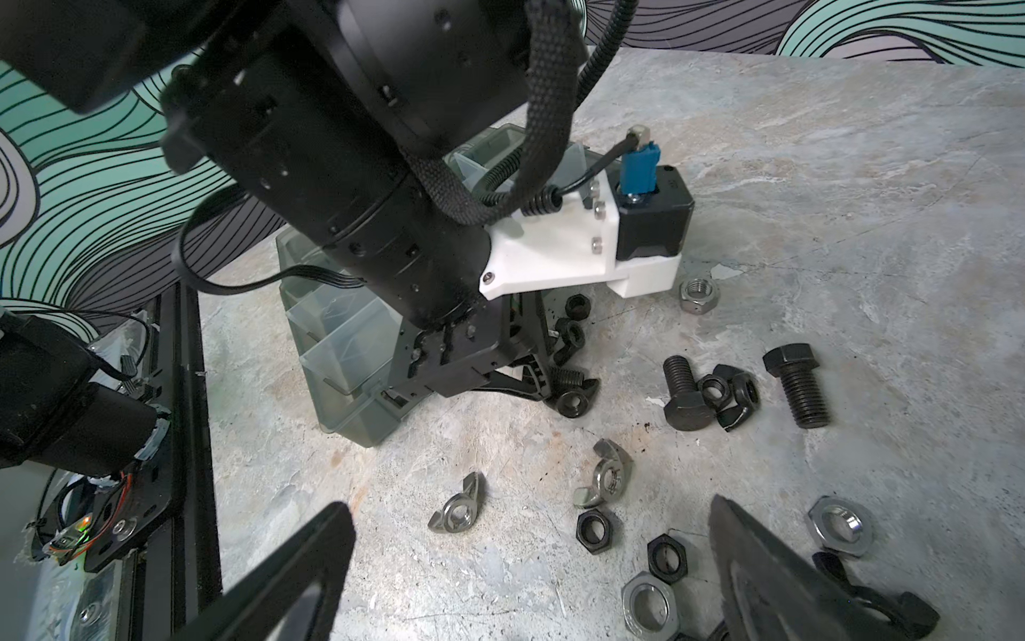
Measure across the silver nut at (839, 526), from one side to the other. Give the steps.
Real size: about 2.2 cm
Opposite edges: (833, 550), (847, 500)
Size in the image = sqrt((847 - 833)^2 + (550 - 500)^2) = 52 px
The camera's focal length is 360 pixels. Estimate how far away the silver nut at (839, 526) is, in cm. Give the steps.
Distance from the camera = focal length * real size / size in the image = 360 * 2.2 / 52 = 15.2 cm
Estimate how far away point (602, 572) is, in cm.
18.6
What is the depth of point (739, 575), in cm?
7.9
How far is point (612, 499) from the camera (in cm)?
20.1
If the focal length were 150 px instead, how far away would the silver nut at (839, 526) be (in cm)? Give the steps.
Distance from the camera = focal length * real size / size in the image = 150 * 2.2 / 52 = 6.3 cm
